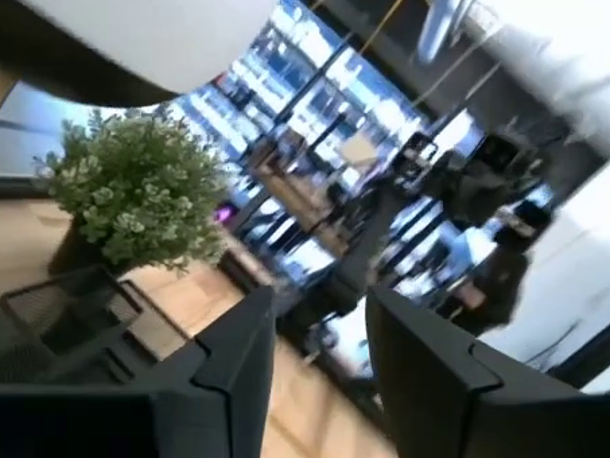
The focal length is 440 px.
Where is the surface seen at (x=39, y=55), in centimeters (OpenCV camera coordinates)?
(-11.6, -7.6, 18.4)

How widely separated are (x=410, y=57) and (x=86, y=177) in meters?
5.01

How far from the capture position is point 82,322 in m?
0.35

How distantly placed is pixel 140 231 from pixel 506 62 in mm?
5028

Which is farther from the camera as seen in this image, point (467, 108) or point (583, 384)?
point (467, 108)

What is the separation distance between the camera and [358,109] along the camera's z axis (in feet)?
16.15

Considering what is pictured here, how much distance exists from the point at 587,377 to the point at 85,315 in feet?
2.44

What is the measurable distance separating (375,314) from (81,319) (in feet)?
1.10

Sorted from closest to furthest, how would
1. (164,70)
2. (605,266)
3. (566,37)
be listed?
(164,70), (566,37), (605,266)

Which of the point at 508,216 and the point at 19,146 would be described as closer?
the point at 508,216

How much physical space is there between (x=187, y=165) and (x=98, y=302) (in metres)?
0.14

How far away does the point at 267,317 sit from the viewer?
86 millimetres

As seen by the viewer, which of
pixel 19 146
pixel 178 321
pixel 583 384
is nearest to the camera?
pixel 178 321

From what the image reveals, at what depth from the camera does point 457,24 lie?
438.4 cm

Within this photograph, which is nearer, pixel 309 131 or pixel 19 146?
pixel 19 146

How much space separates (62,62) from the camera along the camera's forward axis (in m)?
0.19

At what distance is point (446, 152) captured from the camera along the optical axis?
526mm

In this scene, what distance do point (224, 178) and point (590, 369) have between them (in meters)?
0.65

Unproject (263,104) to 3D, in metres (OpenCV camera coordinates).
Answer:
(-0.486, -1.426, 4.979)

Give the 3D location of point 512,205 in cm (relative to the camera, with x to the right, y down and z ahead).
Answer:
(23.4, -2.7, 50.3)

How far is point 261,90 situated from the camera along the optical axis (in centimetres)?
496.3

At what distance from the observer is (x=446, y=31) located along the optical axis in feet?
14.32

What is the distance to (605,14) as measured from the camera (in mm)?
3318
